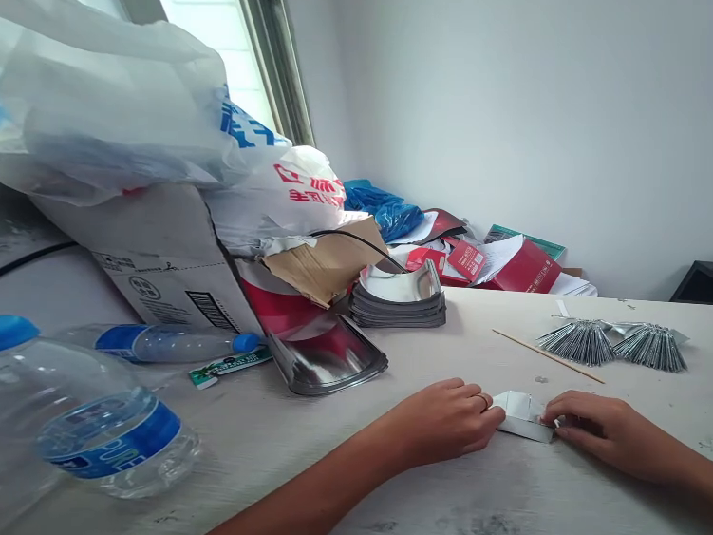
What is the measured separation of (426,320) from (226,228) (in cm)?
30.6

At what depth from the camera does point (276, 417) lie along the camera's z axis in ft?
1.192

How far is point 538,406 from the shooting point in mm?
294

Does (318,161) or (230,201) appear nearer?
(230,201)

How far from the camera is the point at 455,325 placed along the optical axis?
478 millimetres

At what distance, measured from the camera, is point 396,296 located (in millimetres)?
448

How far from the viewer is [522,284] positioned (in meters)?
0.869

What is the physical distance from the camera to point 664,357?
301 mm

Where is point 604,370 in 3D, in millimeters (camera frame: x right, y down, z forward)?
(333, 191, 321)

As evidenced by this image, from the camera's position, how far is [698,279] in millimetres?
788

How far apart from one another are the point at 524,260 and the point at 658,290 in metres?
0.671

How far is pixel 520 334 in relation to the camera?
0.421 m

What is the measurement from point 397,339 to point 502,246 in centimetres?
78.6

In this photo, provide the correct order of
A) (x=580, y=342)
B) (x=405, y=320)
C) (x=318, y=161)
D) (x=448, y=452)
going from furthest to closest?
(x=318, y=161) > (x=405, y=320) > (x=580, y=342) > (x=448, y=452)

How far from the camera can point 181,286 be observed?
47.0 cm

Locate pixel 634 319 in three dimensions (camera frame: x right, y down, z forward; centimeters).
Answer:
(48.9, 12.2, 41.0)

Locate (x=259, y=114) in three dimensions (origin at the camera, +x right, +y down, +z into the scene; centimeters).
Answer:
(-21.4, -49.6, 90.4)

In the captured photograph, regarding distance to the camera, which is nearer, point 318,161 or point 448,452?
point 448,452

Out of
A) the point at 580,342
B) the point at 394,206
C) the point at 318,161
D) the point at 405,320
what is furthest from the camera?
the point at 394,206

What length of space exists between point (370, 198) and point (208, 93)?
2.229 feet

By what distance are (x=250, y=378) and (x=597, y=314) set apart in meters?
0.567

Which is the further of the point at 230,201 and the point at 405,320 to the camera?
the point at 405,320

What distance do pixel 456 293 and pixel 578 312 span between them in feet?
0.808
